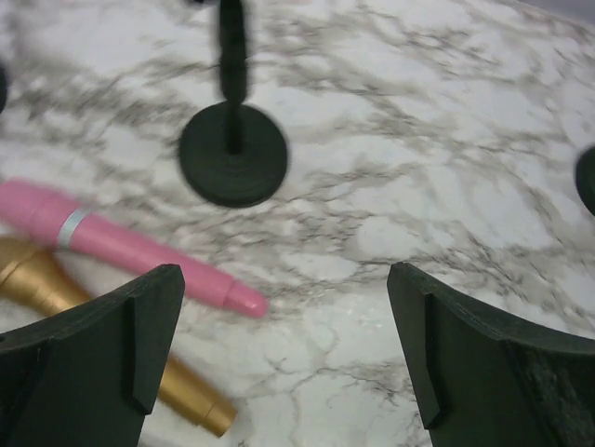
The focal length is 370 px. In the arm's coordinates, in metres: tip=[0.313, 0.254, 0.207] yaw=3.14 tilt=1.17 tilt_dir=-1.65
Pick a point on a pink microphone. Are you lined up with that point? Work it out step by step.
Pink microphone: pixel (35, 209)
Going straight down, the gripper lands at: (259, 306)
Offset right in the picture ≈ -0.177 m
Offset up in the picture ≈ 0.071 m
Picture right, in the arm's axes = (cos(yaw), sin(yaw)) = (cos(3.14), sin(3.14)) = (-1.000, 0.002)
Picture up, in the arm's axes = (-sin(yaw), cos(yaw)) = (-0.002, -1.000)
Move = offset right * picture right + offset up * picture up = -0.177 * (-1.000, 0.002) + 0.071 * (-0.002, -1.000) = (0.177, -0.071) m
Goal = tip + move = (0.313, 0.254) + (0.177, -0.071) = (0.490, 0.183) m
Length of the move = sqrt(0.177^2 + (-0.071)^2) = 0.191 m
Lined up (within 0.02 m)? 0.191 >= 0.02, so no
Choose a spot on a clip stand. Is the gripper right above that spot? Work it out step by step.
Clip stand: pixel (232, 149)
Going straight down, the gripper lands at: (259, 306)
Offset right in the picture ≈ -0.028 m
Offset up in the picture ≈ 0.141 m
Picture right, in the arm's axes = (cos(yaw), sin(yaw)) = (cos(3.14), sin(3.14)) = (-1.000, 0.002)
Picture up, in the arm's axes = (-sin(yaw), cos(yaw)) = (-0.002, -1.000)
Move = offset right * picture right + offset up * picture up = -0.028 * (-1.000, 0.002) + 0.141 * (-0.002, -1.000) = (0.028, -0.141) m
Goal = tip + move = (0.313, 0.254) + (0.028, -0.141) = (0.341, 0.113) m
Length of the move = sqrt(0.028^2 + (-0.141)^2) = 0.144 m
Lined up (within 0.02 m)? 0.144 >= 0.02, so no
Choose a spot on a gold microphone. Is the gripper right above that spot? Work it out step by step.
Gold microphone: pixel (33, 279)
Going straight down, the gripper lands at: (259, 306)
Offset right in the picture ≈ -0.171 m
Offset up in the picture ≈ 0.017 m
Picture right, in the arm's axes = (cos(yaw), sin(yaw)) = (cos(3.14), sin(3.14)) = (-1.000, 0.002)
Picture up, in the arm's axes = (-sin(yaw), cos(yaw)) = (-0.002, -1.000)
Move = offset right * picture right + offset up * picture up = -0.171 * (-1.000, 0.002) + 0.017 * (-0.002, -1.000) = (0.171, -0.017) m
Goal = tip + move = (0.313, 0.254) + (0.171, -0.017) = (0.484, 0.237) m
Length of the move = sqrt(0.171^2 + (-0.017)^2) = 0.172 m
Lined up (within 0.02 m)? 0.172 >= 0.02, so no
